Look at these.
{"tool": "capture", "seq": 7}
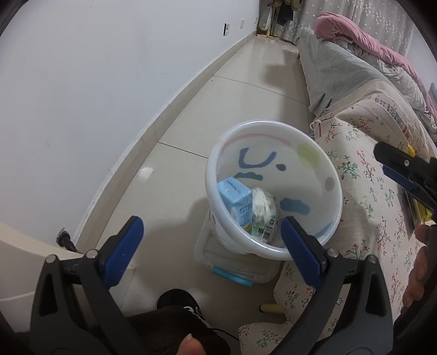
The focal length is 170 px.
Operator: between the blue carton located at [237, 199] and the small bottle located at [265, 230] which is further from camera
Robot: The small bottle.
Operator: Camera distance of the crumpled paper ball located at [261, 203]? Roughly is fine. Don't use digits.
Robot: Ten inches.
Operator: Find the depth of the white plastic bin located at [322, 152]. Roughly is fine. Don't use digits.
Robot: Eight inches.
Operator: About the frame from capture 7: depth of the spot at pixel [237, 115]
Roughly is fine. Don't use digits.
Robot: Twenty-seven inches.
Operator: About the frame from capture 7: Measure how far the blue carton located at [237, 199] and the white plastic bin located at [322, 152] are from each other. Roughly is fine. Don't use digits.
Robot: Six inches.
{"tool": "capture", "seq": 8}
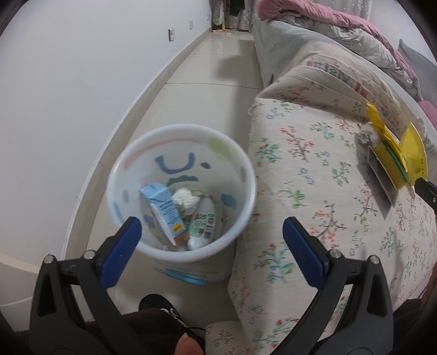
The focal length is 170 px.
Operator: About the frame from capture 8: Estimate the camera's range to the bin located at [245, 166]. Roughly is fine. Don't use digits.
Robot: Eight inches.
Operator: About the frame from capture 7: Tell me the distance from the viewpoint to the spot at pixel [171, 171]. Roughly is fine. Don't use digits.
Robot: Twenty-one inches.
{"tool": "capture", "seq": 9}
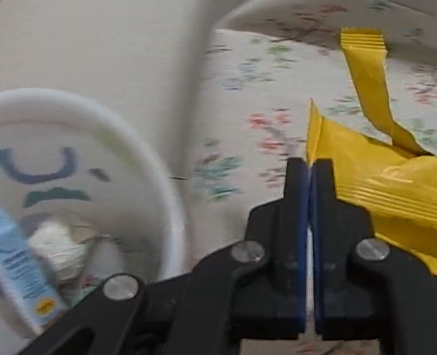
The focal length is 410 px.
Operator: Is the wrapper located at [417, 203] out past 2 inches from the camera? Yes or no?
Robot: Yes.
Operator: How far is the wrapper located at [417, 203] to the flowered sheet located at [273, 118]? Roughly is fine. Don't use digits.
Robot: Six inches.
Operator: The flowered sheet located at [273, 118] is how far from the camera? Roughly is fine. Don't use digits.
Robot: Ten inches.
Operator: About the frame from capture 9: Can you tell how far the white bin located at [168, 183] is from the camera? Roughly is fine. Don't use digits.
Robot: Ten inches.
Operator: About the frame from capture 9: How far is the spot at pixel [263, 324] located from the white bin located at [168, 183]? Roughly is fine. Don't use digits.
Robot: Seven inches.
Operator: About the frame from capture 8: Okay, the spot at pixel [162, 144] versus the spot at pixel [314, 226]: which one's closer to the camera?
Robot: The spot at pixel [314, 226].
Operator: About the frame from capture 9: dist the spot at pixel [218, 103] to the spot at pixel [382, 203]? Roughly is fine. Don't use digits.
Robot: Six inches.
